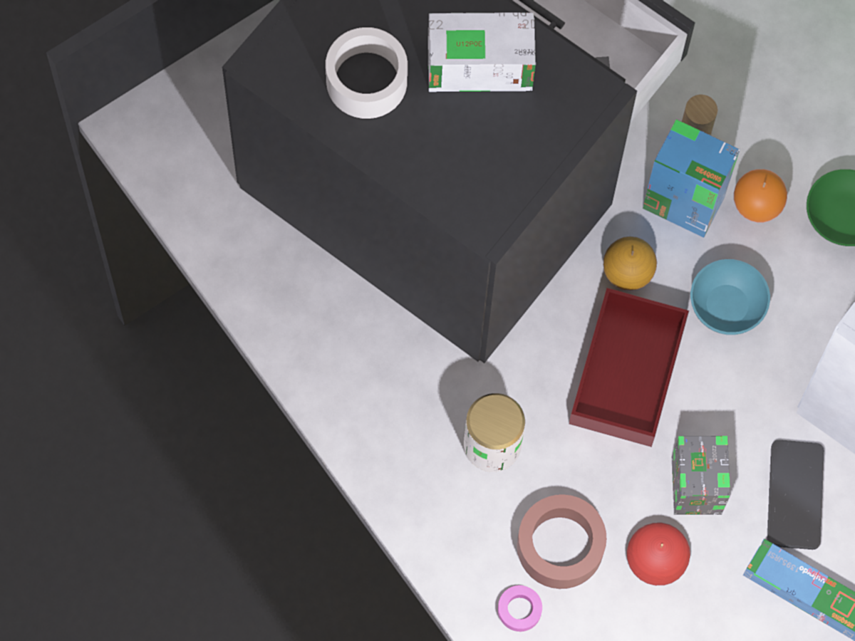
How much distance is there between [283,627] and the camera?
428.6cm

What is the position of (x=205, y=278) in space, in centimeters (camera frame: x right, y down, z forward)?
(-29.1, -5.5, 360.3)

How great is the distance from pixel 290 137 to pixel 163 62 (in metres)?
0.42

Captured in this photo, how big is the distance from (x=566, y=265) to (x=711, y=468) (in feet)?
1.19

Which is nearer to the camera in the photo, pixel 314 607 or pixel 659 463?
pixel 659 463

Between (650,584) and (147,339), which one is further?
(147,339)

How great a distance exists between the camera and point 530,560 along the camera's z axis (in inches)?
135.34

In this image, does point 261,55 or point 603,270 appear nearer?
point 261,55

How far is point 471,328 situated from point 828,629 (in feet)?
1.94

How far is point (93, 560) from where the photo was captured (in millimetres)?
4316

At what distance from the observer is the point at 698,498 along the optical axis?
3.44 metres

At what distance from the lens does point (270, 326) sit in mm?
3583

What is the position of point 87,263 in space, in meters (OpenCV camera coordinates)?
(-0.553, -0.092, 4.477)

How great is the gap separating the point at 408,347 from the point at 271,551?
2.777 feet

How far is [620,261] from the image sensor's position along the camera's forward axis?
355.5 cm

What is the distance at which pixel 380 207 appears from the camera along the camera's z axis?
3319 mm

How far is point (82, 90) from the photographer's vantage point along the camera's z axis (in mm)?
3593

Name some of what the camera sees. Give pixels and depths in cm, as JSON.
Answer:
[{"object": "box", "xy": [481, 51], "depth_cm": 322.6}]
